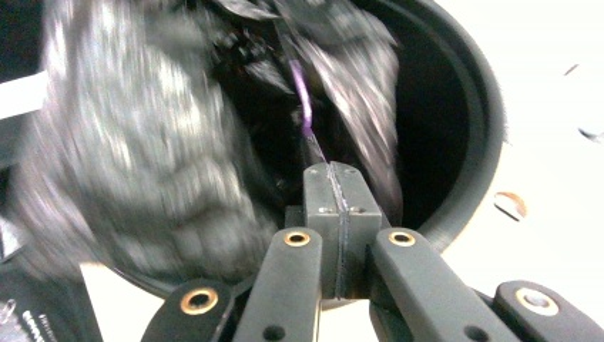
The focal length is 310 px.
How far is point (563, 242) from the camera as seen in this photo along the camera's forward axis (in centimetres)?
40.6

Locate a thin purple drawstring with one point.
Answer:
(304, 96)

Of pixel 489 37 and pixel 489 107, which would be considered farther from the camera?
pixel 489 37

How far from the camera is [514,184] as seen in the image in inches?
17.65

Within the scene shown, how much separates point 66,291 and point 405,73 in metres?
0.448

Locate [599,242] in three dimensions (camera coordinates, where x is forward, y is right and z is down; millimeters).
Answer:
(408, 393, 96)

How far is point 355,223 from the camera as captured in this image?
8.2 centimetres

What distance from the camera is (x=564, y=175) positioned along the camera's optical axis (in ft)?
3.942

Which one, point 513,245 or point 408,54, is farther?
point 513,245

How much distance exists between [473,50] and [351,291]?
0.170 meters

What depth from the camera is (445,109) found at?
20.7 centimetres

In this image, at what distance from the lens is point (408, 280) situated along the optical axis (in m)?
0.060

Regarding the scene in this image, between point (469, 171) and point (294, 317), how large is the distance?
0.463 feet

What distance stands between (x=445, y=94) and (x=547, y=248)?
0.336m

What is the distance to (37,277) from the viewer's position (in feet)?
1.228

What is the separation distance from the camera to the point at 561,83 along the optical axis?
1.456m

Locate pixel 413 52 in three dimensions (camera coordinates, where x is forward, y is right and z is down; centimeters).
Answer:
(22.5, 8.2, -8.6)

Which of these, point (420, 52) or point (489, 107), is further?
point (420, 52)
